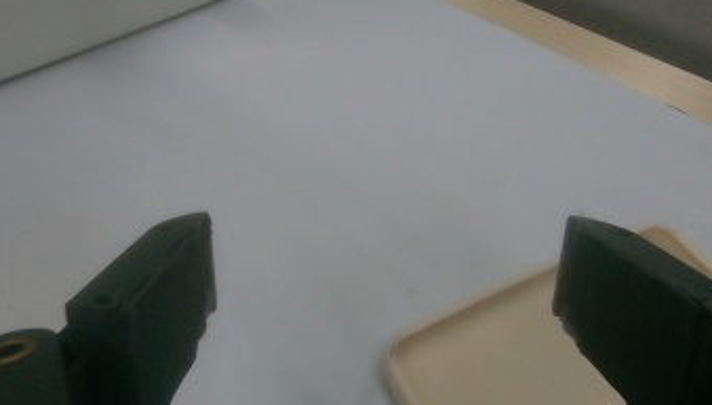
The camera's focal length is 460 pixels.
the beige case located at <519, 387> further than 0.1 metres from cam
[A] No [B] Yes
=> [B]
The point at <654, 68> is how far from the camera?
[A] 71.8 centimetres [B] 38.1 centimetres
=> [B]
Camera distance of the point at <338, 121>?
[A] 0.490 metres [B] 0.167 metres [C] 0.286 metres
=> [C]
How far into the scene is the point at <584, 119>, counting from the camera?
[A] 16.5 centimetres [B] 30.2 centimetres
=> [B]
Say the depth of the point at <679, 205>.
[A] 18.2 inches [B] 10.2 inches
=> [B]
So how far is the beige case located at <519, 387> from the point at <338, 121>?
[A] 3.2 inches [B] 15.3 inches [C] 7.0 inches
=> [C]
